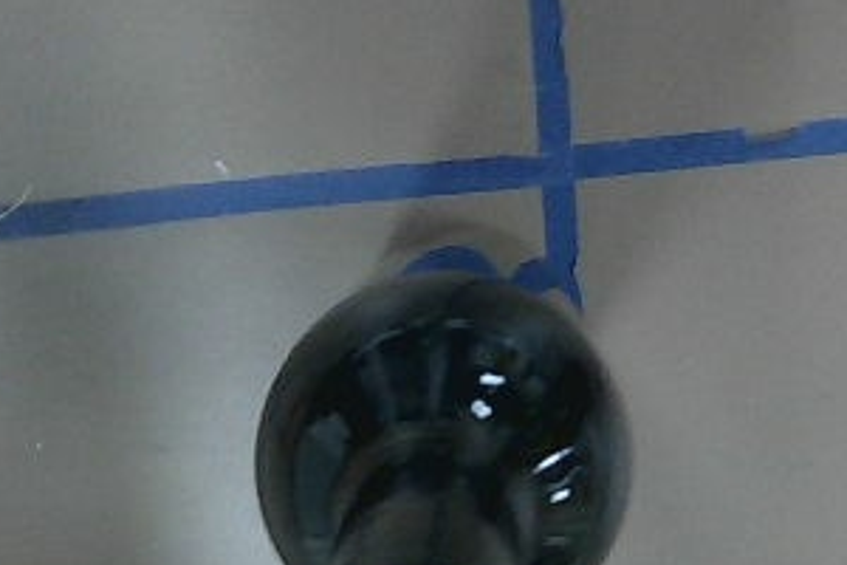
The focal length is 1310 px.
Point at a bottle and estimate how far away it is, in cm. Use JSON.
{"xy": [441, 436], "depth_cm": 21.9}
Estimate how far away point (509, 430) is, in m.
0.23
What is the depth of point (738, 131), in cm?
37.8
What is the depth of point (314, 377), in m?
0.24
